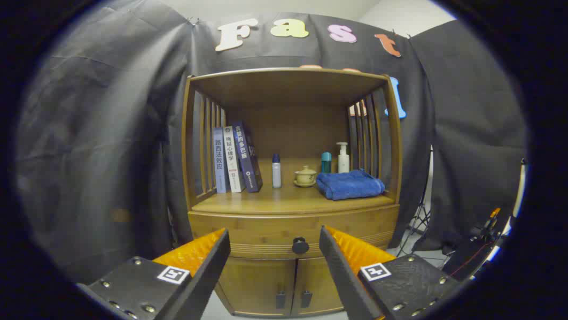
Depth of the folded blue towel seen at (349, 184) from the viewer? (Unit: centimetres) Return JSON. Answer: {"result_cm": 45.1}
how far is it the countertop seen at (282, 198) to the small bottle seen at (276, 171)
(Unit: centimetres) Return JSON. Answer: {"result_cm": 16.3}
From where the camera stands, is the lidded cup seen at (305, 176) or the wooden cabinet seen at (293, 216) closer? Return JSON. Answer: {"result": "wooden cabinet"}
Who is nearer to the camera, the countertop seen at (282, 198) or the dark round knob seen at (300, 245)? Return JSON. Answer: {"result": "dark round knob"}
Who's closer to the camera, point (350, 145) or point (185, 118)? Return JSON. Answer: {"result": "point (185, 118)"}
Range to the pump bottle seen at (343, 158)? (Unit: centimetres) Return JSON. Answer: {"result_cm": 65.1}
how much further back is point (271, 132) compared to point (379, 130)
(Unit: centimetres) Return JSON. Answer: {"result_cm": 23.8}
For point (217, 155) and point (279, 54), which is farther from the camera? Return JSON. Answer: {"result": "point (279, 54)"}
